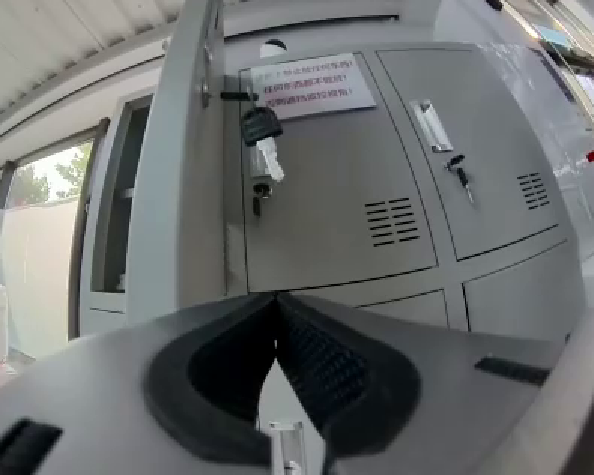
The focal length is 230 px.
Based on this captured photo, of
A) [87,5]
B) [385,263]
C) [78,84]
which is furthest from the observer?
[78,84]

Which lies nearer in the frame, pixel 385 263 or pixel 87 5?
pixel 385 263

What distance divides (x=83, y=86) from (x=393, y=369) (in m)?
1.996

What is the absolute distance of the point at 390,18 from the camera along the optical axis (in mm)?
918

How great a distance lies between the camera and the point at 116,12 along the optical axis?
26.06 inches

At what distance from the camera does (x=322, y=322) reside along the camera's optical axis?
8.8 centimetres

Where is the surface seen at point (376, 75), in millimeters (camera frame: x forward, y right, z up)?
(353, 161, 296)

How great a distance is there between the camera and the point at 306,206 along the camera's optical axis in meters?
0.323

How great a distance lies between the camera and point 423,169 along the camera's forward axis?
0.323 metres

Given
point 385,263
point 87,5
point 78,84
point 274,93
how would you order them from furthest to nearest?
1. point 78,84
2. point 87,5
3. point 274,93
4. point 385,263

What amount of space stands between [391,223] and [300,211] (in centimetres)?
13.0

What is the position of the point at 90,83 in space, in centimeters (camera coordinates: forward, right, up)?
(92.7, -139.3, 97.6)

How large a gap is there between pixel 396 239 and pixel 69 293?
1.607 meters

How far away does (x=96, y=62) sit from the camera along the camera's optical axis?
0.840 metres

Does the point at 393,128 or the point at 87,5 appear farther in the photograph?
the point at 87,5

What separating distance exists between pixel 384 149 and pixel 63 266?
6.103 ft

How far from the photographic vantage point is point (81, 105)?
990mm

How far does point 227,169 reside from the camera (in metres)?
0.338

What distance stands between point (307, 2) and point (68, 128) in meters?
2.003

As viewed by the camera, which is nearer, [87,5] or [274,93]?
[274,93]

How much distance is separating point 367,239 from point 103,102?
71.18 inches

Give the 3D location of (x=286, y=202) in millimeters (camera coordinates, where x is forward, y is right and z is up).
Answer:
(326, -15, 51)

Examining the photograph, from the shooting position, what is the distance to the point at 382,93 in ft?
1.135
